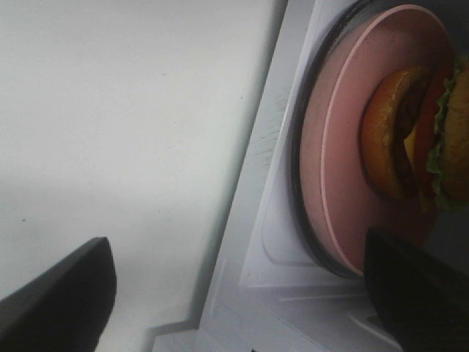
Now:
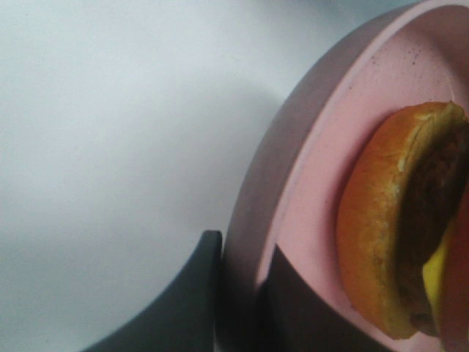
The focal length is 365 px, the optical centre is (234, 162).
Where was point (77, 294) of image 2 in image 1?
out of view
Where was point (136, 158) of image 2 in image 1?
out of view
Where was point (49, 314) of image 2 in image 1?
out of view
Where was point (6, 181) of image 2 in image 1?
out of view
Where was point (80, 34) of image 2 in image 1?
out of view
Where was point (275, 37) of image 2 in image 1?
out of view
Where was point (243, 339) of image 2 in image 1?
moved
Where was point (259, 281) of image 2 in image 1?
moved
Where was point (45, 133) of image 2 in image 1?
out of view
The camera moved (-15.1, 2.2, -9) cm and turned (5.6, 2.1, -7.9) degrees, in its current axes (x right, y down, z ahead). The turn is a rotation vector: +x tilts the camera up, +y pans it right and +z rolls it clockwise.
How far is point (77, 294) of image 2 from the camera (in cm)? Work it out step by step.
Same point in image 1: out of view, so can't triangulate
Estimated depth ~ 20.3 cm
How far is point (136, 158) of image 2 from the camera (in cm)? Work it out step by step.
Same point in image 1: out of view, so can't triangulate
Estimated depth ~ 21.4 cm
